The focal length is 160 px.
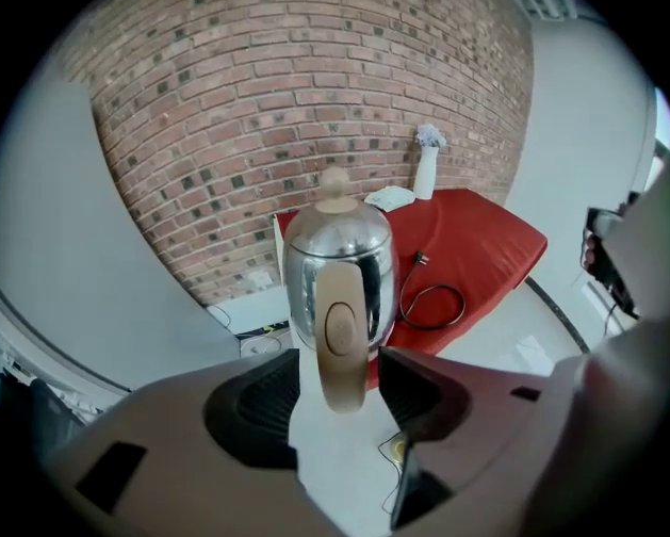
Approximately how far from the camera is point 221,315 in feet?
2.655

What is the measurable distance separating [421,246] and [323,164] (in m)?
0.458

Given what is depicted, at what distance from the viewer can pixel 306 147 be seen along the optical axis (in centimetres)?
48.5

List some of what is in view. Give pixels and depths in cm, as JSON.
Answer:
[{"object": "kettle", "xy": [337, 250], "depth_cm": 11.7}]

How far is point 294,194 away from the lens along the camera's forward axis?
58.7 centimetres

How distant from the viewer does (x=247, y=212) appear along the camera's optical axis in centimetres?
56.5

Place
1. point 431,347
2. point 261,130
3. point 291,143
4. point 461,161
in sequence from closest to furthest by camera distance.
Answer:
1. point 431,347
2. point 261,130
3. point 291,143
4. point 461,161

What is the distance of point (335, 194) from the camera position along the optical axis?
0.119 m

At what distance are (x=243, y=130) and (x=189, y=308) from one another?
0.768 metres

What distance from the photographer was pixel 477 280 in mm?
315

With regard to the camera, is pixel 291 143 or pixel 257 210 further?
pixel 257 210

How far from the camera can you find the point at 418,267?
0.363 meters

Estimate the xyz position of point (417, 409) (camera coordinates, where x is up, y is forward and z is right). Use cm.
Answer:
(-6.6, 5.5, 3.8)

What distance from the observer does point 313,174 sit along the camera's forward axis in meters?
0.559

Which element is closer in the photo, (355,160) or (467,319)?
(467,319)

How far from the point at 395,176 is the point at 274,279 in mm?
802

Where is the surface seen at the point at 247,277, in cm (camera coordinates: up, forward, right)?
(-4.6, 75.9, -44.5)

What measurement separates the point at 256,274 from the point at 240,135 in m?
0.604
